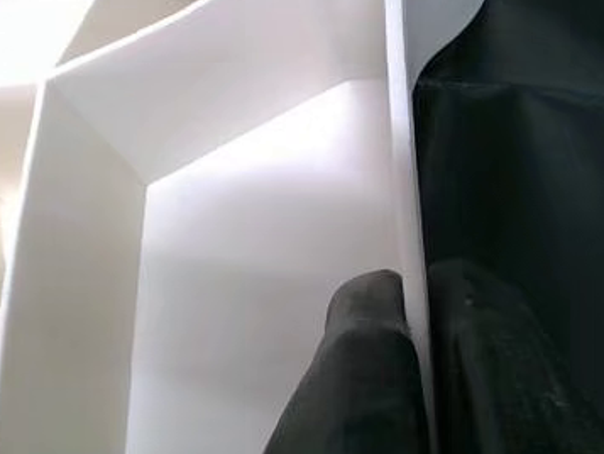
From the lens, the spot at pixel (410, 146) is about 9 centimetres away.
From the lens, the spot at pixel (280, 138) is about 14 centimetres away.
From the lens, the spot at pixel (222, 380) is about 13 centimetres away.
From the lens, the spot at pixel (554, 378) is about 6 centimetres away.
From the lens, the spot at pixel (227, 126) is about 14 centimetres away.
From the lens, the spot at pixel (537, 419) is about 6 centimetres away.
